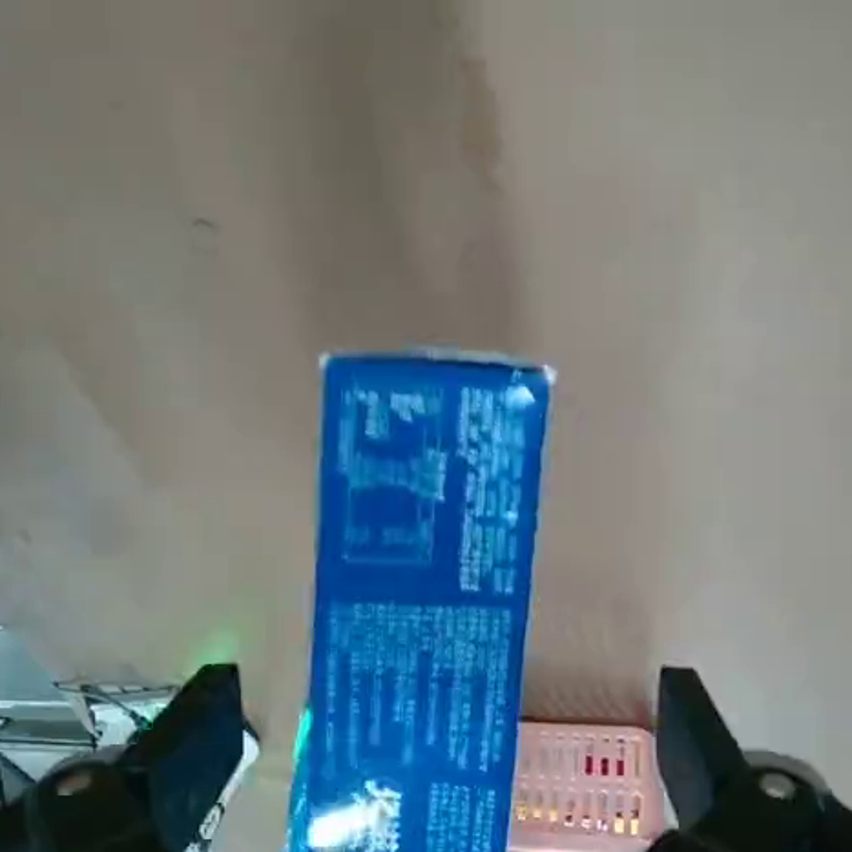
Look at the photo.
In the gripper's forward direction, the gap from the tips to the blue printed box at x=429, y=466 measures 4.7 cm.
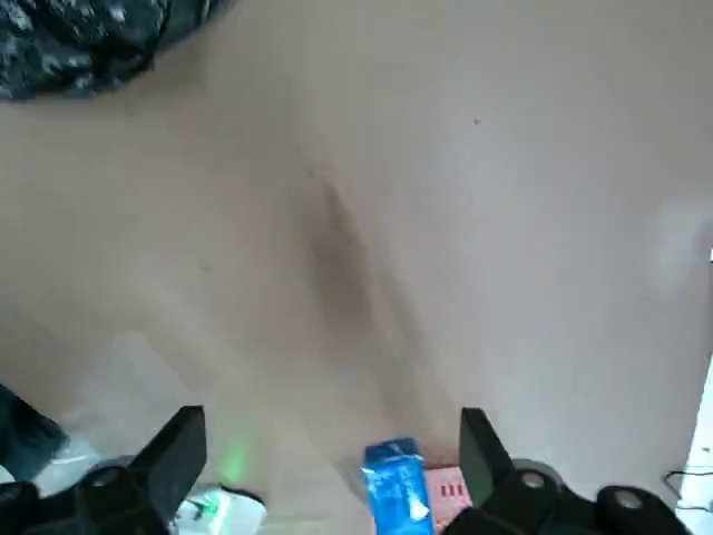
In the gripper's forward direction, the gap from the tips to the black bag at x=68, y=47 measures 27.2 cm.
